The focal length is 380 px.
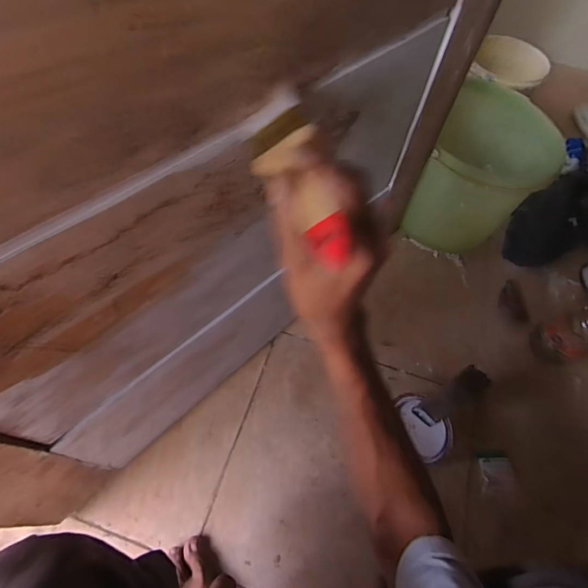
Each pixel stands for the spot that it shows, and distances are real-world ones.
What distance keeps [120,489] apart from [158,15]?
66.0 cm

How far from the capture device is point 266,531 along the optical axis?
0.609 metres

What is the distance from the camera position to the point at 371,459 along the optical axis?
33.1 centimetres

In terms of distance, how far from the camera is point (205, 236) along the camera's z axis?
0.361 meters

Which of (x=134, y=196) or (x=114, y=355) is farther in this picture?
(x=114, y=355)

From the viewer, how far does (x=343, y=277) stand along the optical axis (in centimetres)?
24.0

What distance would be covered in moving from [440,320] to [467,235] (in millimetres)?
207

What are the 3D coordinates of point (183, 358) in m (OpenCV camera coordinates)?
(-0.155, 0.088, 0.527)

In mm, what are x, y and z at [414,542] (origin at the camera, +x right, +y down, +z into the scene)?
(101, 207, 328)

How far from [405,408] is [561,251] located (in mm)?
605

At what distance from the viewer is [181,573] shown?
22.24 inches

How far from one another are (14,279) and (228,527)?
527 mm

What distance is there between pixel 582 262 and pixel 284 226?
97.8 cm

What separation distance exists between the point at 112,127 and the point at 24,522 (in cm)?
53.8

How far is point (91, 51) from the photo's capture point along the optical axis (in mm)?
183

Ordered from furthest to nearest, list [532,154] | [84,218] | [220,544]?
[532,154] → [220,544] → [84,218]

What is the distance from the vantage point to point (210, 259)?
1.299 ft

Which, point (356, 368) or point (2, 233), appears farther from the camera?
point (356, 368)

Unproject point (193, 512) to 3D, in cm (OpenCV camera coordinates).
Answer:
(-16.1, 34.4, 61.2)

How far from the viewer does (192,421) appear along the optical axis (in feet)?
2.201

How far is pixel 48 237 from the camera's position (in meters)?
0.244

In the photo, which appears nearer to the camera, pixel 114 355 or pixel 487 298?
pixel 114 355

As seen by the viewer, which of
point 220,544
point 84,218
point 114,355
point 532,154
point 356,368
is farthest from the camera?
point 532,154
